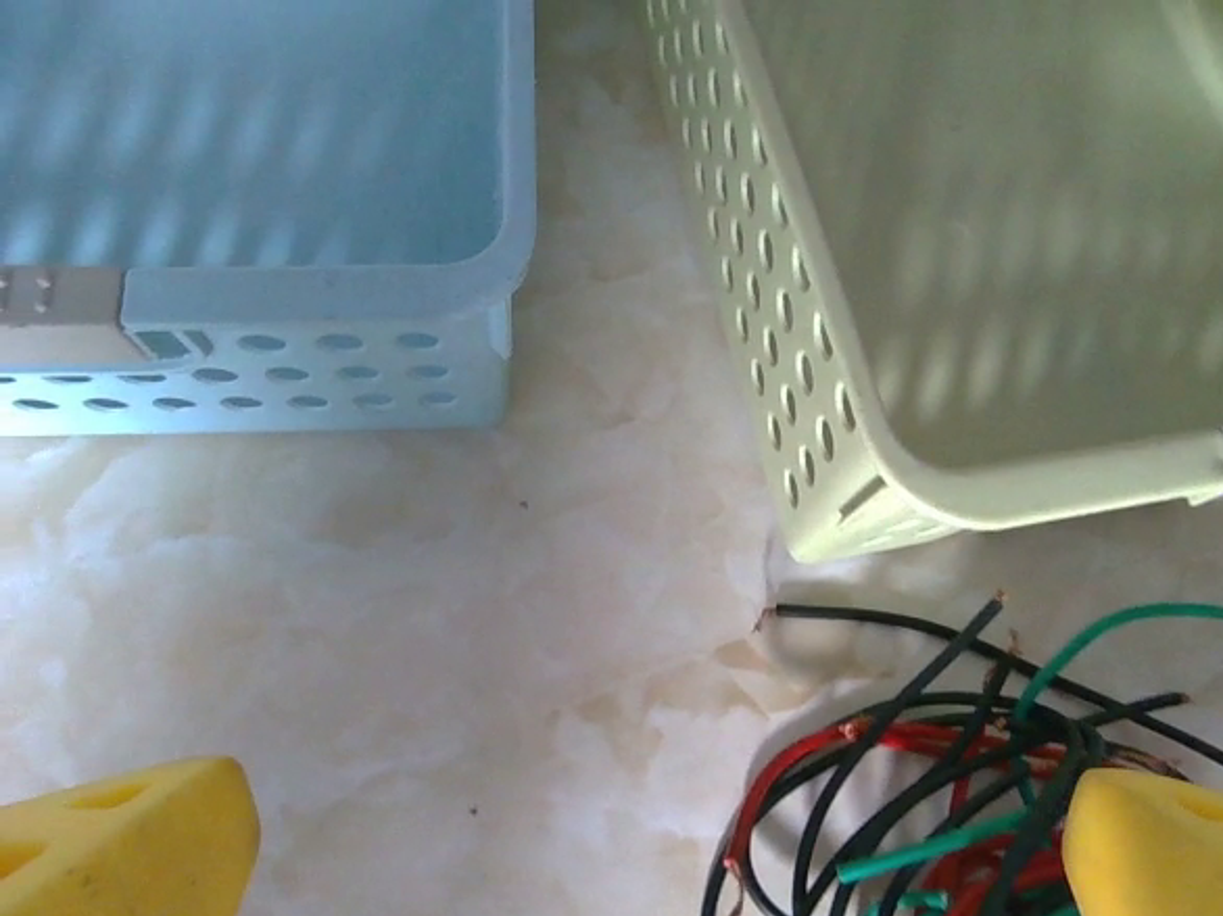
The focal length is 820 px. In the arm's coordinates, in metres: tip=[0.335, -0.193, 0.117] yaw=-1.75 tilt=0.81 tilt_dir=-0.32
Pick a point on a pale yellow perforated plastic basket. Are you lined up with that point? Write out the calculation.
Pale yellow perforated plastic basket: pixel (1023, 234)
Spot straight below the gripper: (594, 805)
Error right in the image ≈ 0.125 m
Error up in the image ≈ 0.166 m
Image right, in the arm's axes = (cos(yaw), sin(yaw)) = (cos(-1.75), sin(-1.75)) = (-0.178, -0.984)
Image up, in the arm's axes = (-sin(yaw), cos(yaw)) = (0.984, -0.178)
Move = error right × image right + error up × image up = 0.125 × (-0.178, -0.984) + 0.166 × (0.984, -0.178) = (0.141, -0.153) m
New position = tip + move = (0.335, -0.193) + (0.141, -0.153) = (0.476, -0.346) m
Distance to move = √(0.141² + (-0.153)²) = 0.208 m
Lined up (within 0.02 m)? 0.208 ≥ 0.02, so no
